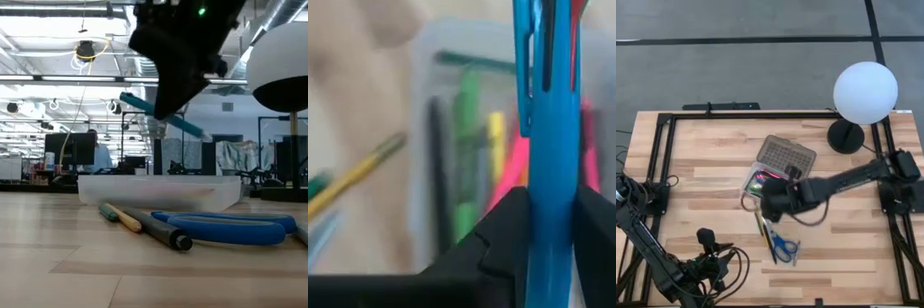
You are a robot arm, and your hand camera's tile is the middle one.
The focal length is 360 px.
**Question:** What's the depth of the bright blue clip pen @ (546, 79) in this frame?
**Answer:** 89 mm.

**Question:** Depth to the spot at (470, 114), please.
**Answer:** 229 mm.

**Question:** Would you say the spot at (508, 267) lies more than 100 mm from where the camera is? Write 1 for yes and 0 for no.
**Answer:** 0

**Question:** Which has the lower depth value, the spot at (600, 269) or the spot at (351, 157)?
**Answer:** The spot at (600, 269).

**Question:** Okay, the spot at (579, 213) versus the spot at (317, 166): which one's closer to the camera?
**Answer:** The spot at (579, 213).

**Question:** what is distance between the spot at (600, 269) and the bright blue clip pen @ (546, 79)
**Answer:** 46 mm.

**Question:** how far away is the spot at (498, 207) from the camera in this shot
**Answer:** 88 mm.

